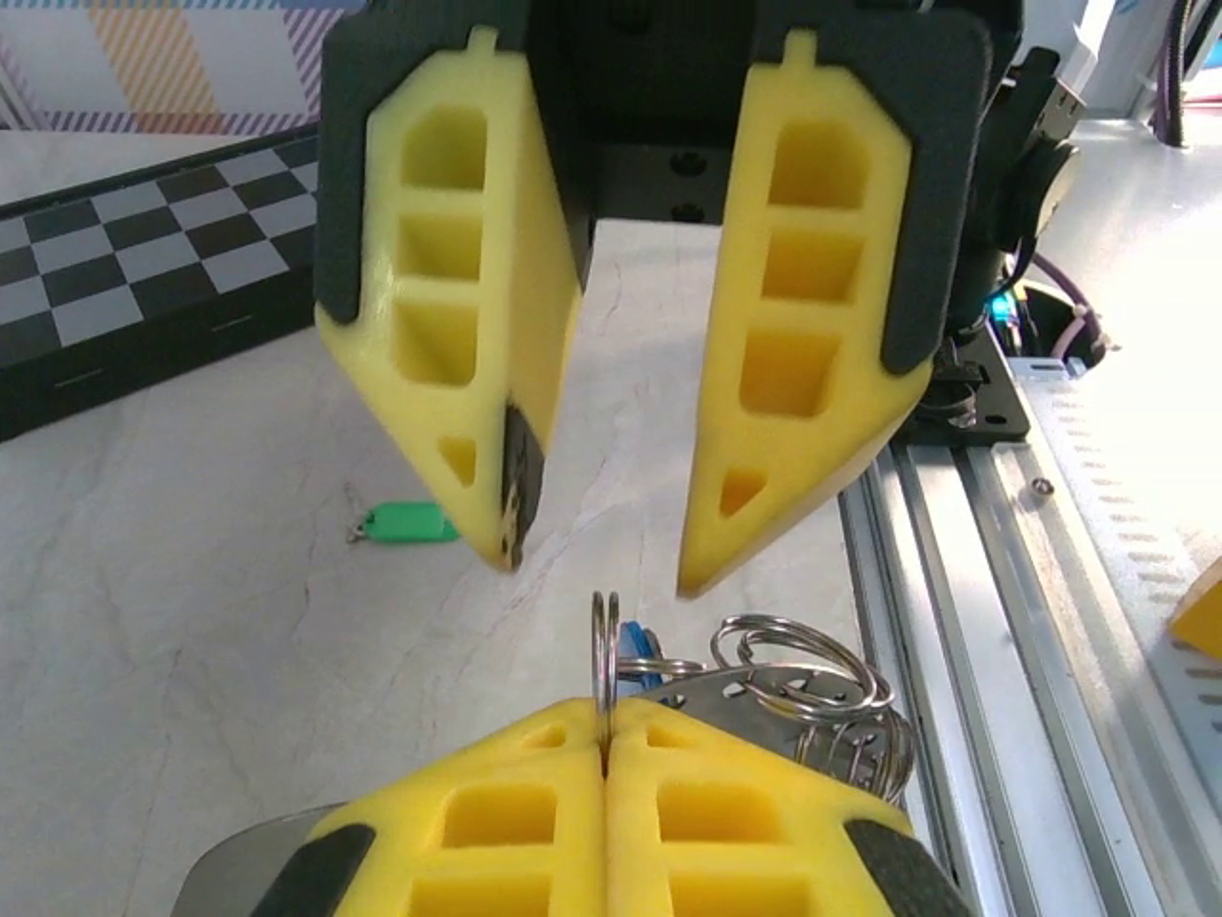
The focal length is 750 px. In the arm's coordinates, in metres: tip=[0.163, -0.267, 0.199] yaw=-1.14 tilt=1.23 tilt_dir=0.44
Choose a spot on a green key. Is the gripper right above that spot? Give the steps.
Green key: pixel (405, 522)
Where the gripper would land: below the image
Offset right in the image ≈ -0.095 m
Offset up in the image ≈ 0.182 m
Image right, in the arm's axes = (cos(yaw), sin(yaw)) = (cos(-1.14), sin(-1.14)) = (0.418, -0.909)
Image up, in the arm's axes = (-sin(yaw), cos(yaw)) = (0.909, 0.418)
Move = offset right × image right + offset up × image up = -0.095 × (0.418, -0.909) + 0.182 × (0.909, 0.418) = (0.126, 0.162) m
Target = tip + move = (0.163, -0.267) + (0.126, 0.162) = (0.289, -0.105) m
Distance to move = √(0.126² + 0.162²) = 0.205 m
Lined up (within 0.02 m)? 0.205 ≥ 0.02, so no
